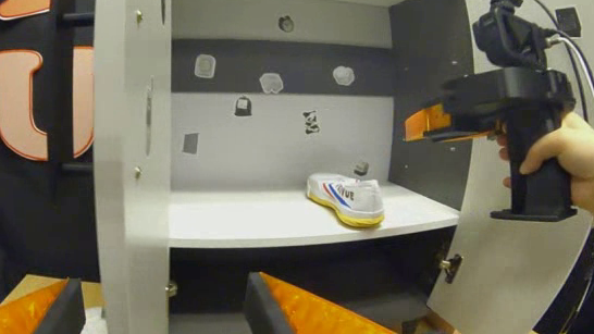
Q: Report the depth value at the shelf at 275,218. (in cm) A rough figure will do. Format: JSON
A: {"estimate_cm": 53}
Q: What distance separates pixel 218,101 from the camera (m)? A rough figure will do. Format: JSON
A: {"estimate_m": 0.66}
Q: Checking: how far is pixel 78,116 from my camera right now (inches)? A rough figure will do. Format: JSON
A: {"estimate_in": 25}
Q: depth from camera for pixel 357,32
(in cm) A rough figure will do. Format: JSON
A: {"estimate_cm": 72}
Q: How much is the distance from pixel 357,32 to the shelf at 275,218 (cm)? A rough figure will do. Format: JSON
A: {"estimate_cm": 49}
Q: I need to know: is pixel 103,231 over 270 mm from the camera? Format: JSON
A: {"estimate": false}
